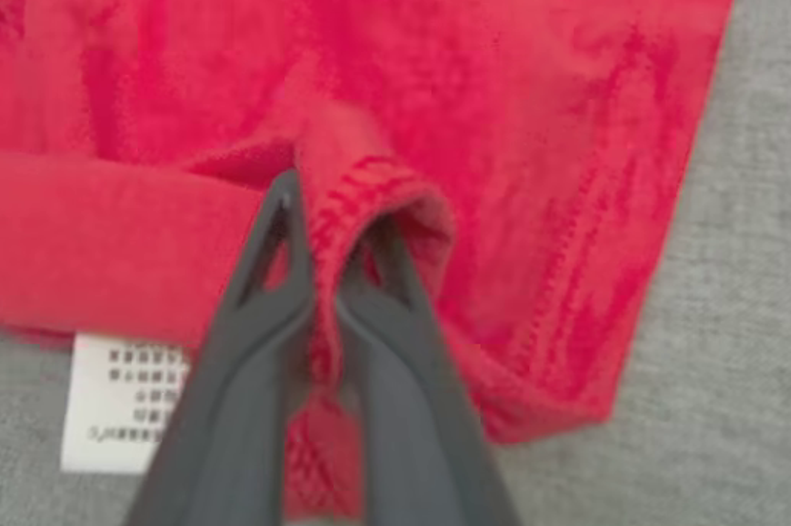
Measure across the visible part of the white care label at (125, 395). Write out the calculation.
Physical span ≈ 2.5 cm
Endpoints: (116, 474), (132, 342)
Span in the image = √((132 − 116)² + (474 − 342)²) = 133 px
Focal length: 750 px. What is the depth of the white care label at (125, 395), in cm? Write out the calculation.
Depth = focal length × physical span ÷ span in the image = 750 × 2.5 ÷ 133 = 14.1 cm
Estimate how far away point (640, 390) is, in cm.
12.6
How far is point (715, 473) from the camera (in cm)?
11.8
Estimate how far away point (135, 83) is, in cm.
18.8
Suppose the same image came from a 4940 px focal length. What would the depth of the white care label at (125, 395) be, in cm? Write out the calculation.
Depth = focal length × physical span ÷ span in the image = 4940 × 2.5 ÷ 133 = 92.9 cm
